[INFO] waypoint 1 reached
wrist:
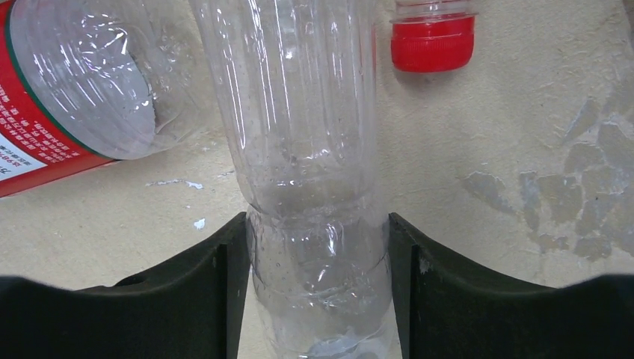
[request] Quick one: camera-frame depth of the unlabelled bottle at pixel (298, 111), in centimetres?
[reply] 12.2
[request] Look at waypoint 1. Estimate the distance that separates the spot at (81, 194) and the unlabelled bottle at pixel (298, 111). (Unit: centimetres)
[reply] 13.5
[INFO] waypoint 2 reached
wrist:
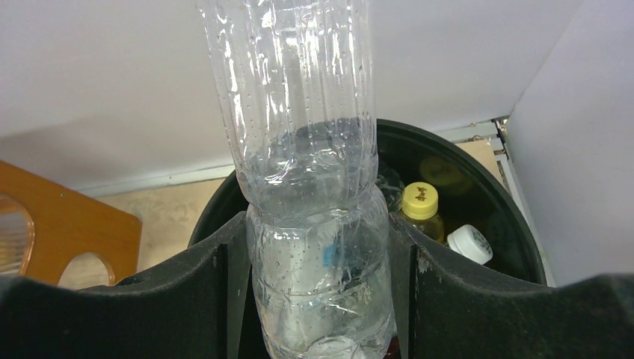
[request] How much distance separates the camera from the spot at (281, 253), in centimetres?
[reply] 11.8
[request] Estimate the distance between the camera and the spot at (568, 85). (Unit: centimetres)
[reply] 36.4
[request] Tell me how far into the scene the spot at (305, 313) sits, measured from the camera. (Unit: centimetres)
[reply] 12.2
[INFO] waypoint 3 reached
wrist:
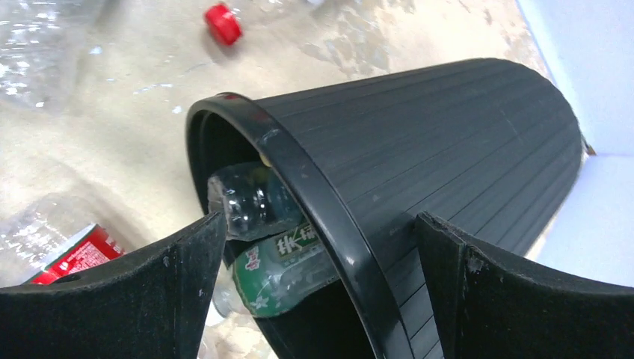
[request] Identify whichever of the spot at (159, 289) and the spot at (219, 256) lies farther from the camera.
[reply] spot at (219, 256)
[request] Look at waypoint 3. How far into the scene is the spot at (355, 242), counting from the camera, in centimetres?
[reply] 12.6
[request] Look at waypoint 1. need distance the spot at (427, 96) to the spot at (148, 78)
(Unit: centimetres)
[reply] 11.7
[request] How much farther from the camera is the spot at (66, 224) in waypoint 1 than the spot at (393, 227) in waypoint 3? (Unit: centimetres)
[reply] 3.3
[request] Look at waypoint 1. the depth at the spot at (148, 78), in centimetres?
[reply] 10.1
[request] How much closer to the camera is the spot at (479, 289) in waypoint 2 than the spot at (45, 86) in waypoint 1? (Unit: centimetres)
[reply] 3.3
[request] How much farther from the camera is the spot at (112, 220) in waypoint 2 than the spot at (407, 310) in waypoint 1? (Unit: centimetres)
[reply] 38.9
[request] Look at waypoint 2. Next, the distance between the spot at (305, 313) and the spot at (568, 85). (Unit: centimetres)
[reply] 40.9
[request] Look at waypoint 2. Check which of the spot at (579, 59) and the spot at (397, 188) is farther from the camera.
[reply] spot at (579, 59)
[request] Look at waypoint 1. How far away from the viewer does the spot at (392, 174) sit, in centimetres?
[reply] 16.4
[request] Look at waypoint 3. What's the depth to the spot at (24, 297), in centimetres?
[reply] 5.0
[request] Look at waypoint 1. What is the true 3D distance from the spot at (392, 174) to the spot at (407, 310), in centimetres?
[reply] 7.3
